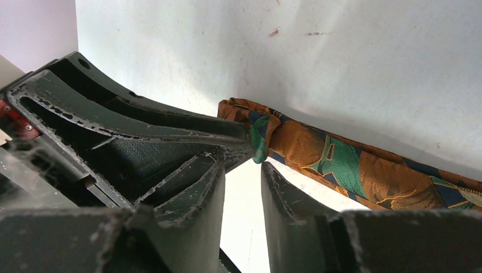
Query: Is the fabric at 377,177 left or right of the robot hand?
Result: right
Query: What distance separates the fabric at 377,177 from the camera? Measure in metres. Roughly is fine. Digits only.
Result: 0.14
